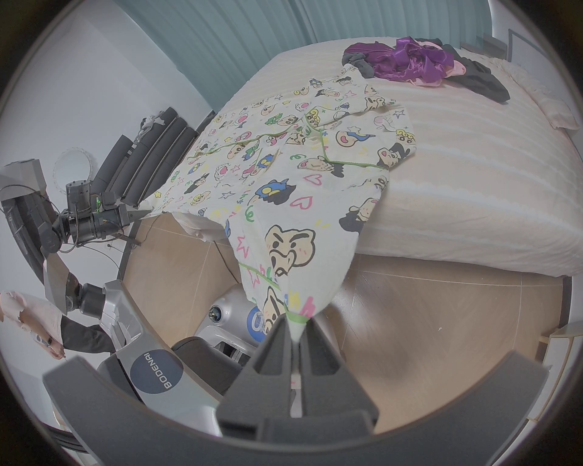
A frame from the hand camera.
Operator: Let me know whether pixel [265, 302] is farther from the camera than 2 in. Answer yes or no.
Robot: yes
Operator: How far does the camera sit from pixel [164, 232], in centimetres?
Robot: ~116.0 cm
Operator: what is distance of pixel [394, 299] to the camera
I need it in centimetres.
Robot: ~46.6 cm
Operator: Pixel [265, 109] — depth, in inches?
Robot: ~14.6 in
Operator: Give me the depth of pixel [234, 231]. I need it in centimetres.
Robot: ~15.3 cm
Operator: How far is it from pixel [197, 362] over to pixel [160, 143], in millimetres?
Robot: ~2101 mm
